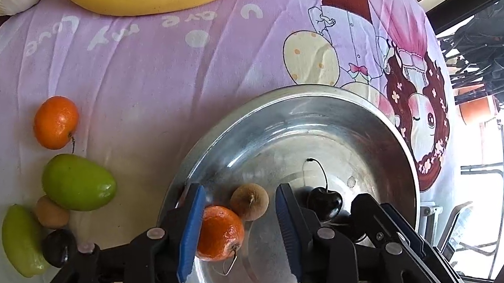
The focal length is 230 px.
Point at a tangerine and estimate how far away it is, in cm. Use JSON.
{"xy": [221, 235], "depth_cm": 12.4}
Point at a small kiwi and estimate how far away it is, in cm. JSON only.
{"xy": [248, 199], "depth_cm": 14.1}
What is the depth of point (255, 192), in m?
0.144
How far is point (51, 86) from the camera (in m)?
0.133
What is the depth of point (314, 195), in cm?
17.0
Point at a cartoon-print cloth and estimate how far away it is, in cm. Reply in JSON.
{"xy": [305, 13], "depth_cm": 20.3}
